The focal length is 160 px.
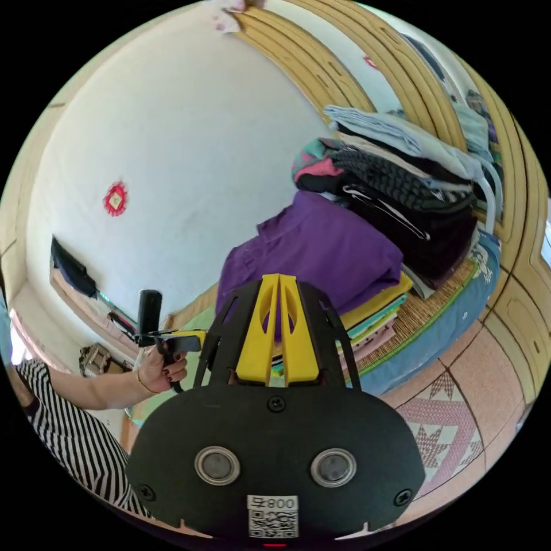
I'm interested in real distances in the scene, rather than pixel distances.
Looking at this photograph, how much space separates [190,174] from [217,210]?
0.346 metres

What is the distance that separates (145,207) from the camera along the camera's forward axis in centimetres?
95.0

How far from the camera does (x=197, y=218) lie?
1.104m

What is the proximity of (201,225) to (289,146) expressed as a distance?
88.2 centimetres

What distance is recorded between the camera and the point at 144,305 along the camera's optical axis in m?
0.268

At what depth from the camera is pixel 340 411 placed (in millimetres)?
42

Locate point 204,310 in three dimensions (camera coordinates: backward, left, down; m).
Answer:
(-1.154, 0.575, 0.237)

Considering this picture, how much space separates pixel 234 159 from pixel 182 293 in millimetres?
1263

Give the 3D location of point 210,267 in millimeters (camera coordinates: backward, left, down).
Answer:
(-1344, 595, -105)

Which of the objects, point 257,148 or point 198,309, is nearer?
point 257,148

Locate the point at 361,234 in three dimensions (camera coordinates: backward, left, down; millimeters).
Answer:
(-253, -142, -78)

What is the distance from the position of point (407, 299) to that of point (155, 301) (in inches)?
27.63

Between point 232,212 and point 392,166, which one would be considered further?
point 232,212

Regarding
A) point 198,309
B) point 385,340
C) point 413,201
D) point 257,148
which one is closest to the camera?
point 413,201

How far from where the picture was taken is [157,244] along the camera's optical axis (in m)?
1.135

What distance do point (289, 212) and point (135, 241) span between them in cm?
140.0

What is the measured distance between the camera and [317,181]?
755mm

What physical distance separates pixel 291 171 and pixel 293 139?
24.9cm

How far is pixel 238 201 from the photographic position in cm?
109.4

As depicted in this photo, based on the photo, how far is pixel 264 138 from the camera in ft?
2.847

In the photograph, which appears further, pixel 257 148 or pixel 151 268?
pixel 151 268

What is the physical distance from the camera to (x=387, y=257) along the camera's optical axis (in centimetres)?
22.0

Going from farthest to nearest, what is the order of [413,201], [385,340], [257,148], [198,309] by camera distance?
1. [198,309]
2. [257,148]
3. [385,340]
4. [413,201]
